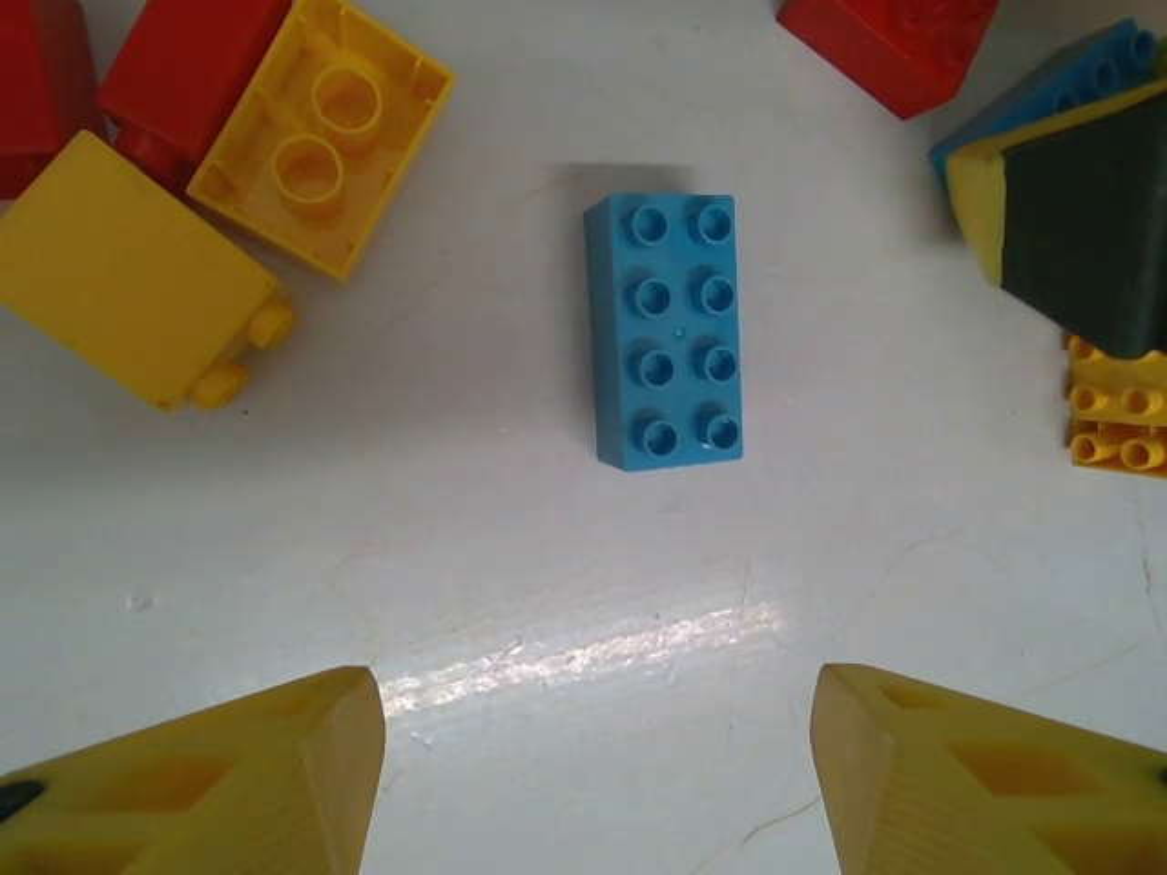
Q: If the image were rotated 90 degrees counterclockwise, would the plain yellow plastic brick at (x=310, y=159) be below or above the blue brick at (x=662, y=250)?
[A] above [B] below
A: B
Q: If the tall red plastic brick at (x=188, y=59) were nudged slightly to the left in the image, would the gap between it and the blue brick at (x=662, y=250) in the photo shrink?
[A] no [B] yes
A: A
